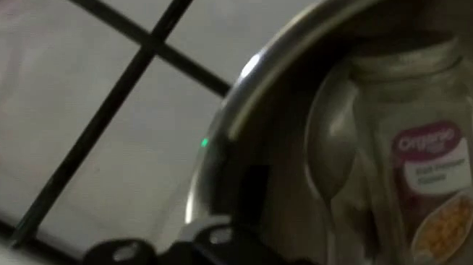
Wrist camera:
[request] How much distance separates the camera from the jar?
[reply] 0.173m.
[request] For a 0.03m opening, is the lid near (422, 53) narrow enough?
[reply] Yes.
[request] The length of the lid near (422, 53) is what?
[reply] 0.035m.
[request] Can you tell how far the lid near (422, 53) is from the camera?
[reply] 0.166m.
